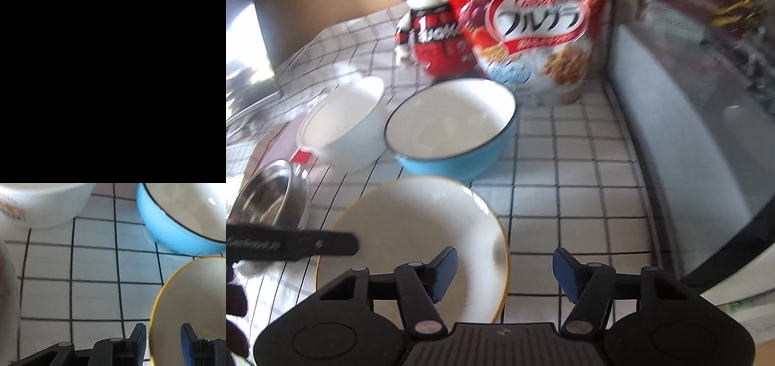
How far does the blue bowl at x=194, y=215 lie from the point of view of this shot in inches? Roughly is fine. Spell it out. twelve inches
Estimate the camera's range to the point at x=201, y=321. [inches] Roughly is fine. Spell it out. seven inches
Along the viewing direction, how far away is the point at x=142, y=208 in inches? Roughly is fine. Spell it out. nine inches
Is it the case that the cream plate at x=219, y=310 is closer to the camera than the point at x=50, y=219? yes
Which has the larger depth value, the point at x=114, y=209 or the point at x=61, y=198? the point at x=114, y=209
